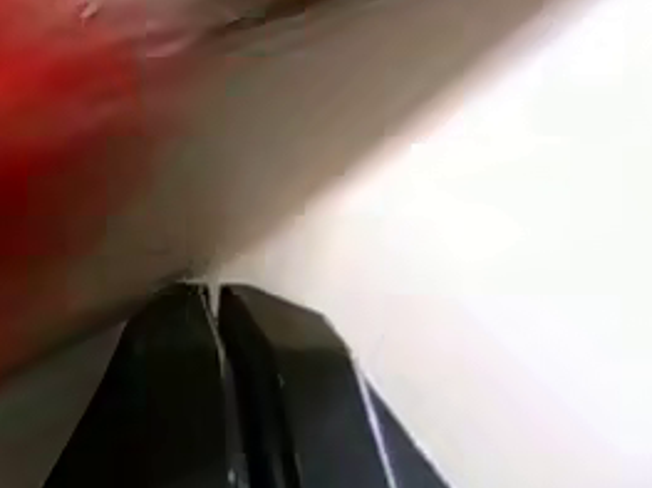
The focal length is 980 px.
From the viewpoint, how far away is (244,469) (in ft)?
0.21

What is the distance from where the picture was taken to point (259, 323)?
0.08 m

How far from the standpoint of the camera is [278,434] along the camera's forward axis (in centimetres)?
6.8

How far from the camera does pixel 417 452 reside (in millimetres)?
71
